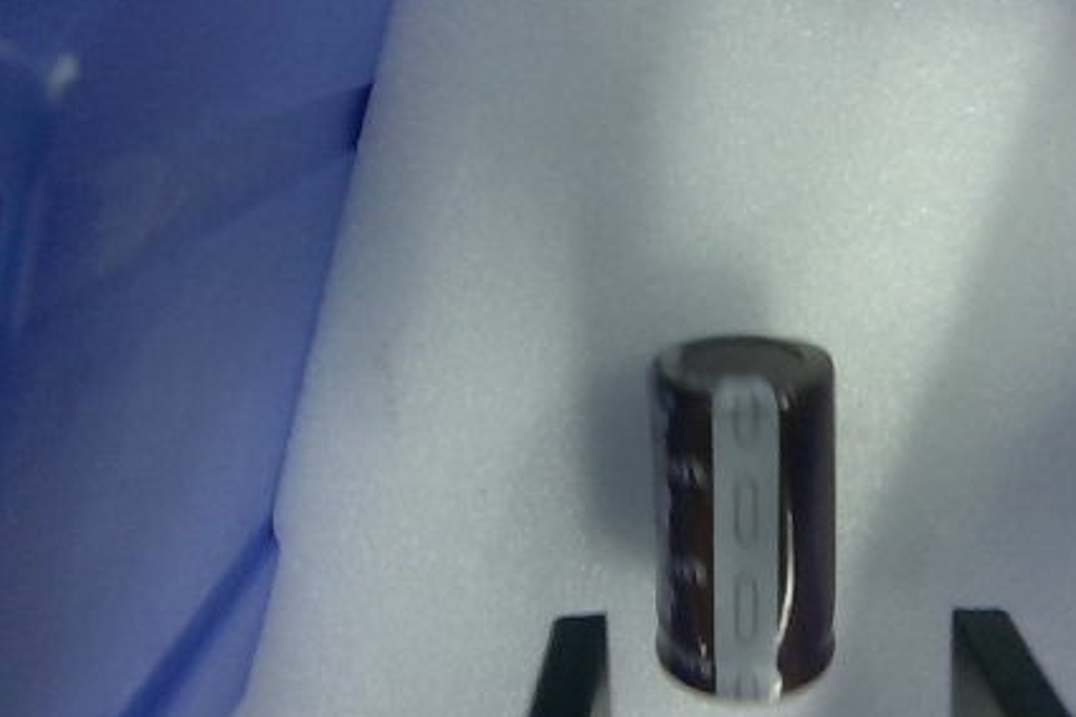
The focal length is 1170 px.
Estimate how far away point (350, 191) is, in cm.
22.0
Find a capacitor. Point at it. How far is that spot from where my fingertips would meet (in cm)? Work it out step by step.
Where the fingertips would meet: at (780, 678), depth ≈ 16.0 cm
Capacitor: at (740, 404), depth ≈ 18.8 cm
Forward = object depth − fingertip depth = 18.8 − 16.0 = 2.8 cm
Right of the fingertips ≈ -0.5 cm
Down from the fingertips ≈ -3.3 cm
Straight-line distance = √(forward² + right² + down²) = √(2.8² + (-0.5)² + (-3.3)²) = 4.4 cm
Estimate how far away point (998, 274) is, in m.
0.23
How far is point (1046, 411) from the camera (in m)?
0.24
